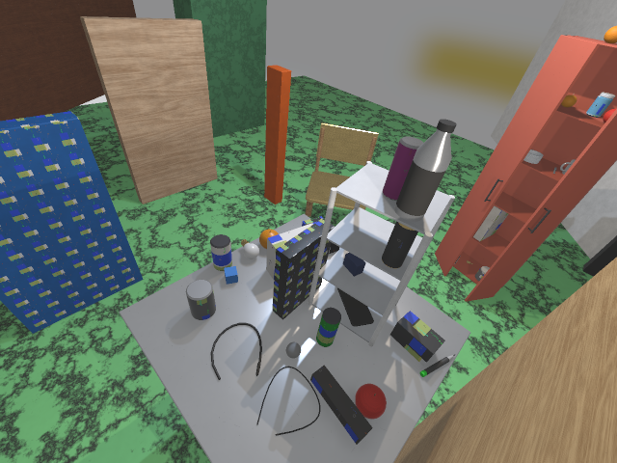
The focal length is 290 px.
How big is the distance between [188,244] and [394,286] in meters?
1.784

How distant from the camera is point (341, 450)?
680mm

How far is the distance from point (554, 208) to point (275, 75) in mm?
1902

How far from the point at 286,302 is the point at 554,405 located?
612 mm

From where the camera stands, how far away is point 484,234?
6.897 ft

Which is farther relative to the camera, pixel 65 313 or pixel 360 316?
pixel 65 313

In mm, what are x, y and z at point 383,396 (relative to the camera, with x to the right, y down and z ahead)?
(185, 408, 719)

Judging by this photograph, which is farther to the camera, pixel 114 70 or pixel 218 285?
pixel 114 70

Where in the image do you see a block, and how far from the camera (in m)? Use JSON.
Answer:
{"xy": [354, 263], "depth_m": 0.860}

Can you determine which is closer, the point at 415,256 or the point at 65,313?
the point at 415,256

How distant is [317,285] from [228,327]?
31.8 centimetres

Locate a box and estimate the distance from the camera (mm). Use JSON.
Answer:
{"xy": [297, 268], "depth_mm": 799}

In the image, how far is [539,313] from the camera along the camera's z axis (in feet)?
6.955

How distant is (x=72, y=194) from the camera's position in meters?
1.362

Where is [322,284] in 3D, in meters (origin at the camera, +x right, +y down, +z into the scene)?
(0.050, 0.188, 1.043)

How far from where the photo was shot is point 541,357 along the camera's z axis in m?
0.640

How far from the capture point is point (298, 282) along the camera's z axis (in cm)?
85.4

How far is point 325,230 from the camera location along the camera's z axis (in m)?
0.750

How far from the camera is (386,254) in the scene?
70.5 cm
